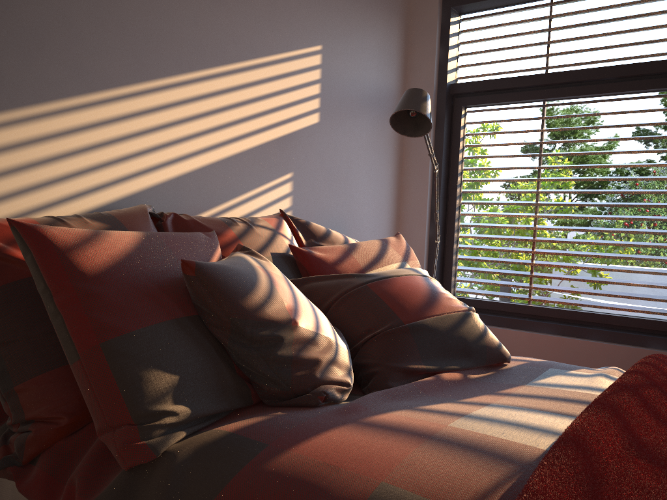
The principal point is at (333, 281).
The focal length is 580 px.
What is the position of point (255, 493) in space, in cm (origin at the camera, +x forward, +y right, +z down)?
(109, -15, 40)

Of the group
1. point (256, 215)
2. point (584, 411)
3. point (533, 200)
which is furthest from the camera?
point (533, 200)

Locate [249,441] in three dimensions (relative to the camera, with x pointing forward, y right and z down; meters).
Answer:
(1.25, -0.18, 0.35)

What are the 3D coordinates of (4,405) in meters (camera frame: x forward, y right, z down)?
(1.41, -0.80, 0.30)

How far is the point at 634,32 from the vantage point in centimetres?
301

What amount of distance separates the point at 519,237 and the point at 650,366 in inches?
74.8

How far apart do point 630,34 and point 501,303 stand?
1586 millimetres

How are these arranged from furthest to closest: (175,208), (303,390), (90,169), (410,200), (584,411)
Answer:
(410,200) > (175,208) > (90,169) > (303,390) > (584,411)

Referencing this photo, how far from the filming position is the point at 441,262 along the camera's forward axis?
367 centimetres

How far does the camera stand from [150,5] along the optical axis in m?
2.07

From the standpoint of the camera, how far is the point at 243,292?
147 centimetres

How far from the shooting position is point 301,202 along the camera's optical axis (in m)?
2.86

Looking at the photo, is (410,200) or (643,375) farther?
(410,200)

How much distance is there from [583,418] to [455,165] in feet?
8.69

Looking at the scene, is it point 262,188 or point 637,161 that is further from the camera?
point 637,161

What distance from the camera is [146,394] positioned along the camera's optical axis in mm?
1278

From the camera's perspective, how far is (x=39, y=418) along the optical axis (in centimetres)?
135

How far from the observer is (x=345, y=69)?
120 inches

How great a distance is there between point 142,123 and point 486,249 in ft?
7.27

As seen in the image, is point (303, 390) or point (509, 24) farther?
point (509, 24)

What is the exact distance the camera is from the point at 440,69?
138 inches

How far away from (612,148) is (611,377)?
1.75 m

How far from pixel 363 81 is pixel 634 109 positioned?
1439mm
